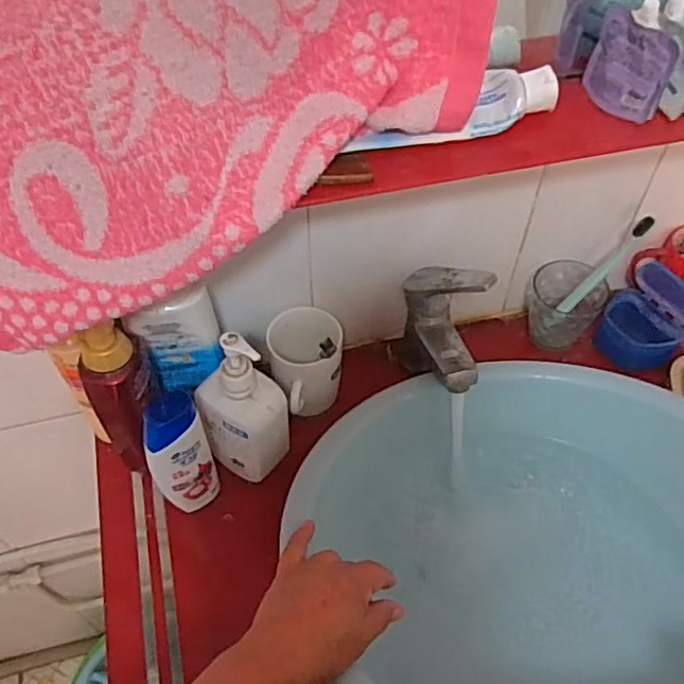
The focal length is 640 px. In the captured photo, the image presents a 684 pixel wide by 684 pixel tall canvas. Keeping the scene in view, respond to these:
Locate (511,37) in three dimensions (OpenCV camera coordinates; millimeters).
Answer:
(146, -260, 586)

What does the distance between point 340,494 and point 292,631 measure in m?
0.21

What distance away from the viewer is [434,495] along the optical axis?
65.3 centimetres

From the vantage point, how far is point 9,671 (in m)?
1.19

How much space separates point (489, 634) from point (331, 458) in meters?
0.23

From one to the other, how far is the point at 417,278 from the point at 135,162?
1.086ft

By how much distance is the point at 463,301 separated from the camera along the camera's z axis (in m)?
0.82

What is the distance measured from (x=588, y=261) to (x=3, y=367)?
2.268 ft

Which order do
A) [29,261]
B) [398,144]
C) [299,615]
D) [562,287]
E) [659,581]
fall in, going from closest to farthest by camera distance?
1. [299,615]
2. [29,261]
3. [398,144]
4. [659,581]
5. [562,287]

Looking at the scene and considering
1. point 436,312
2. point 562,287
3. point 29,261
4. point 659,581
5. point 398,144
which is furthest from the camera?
point 562,287

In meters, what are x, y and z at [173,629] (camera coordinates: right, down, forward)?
(-0.165, 0.282, 0.594)

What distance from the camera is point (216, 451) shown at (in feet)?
2.18

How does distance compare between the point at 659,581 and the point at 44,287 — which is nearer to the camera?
the point at 44,287

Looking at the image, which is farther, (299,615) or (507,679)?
(507,679)

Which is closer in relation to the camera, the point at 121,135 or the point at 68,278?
the point at 121,135

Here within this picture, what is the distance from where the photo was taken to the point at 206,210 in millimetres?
472

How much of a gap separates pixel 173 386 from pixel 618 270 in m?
0.59

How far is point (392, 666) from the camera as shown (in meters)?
0.57

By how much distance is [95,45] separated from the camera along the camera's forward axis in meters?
0.41

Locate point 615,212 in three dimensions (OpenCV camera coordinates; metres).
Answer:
(0.312, -0.144, 0.757)

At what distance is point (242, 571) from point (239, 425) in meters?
0.15

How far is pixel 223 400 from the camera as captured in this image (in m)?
0.60

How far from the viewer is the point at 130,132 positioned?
42.8 centimetres
